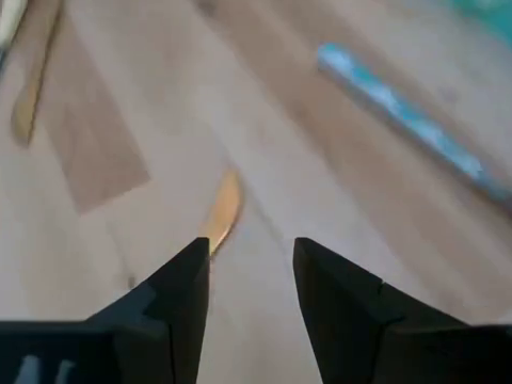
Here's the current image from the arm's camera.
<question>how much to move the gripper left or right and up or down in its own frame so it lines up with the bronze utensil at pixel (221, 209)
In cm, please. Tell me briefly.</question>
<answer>It's 1.1 cm to the left and 2.3 cm down.</answer>
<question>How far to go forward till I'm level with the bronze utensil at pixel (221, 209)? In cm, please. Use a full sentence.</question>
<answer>In the pointing direction, the distance still to close between the jaws and the bronze utensil at pixel (221, 209) is 8.8 cm.</answer>
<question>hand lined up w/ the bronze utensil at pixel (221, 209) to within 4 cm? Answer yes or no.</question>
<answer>yes</answer>
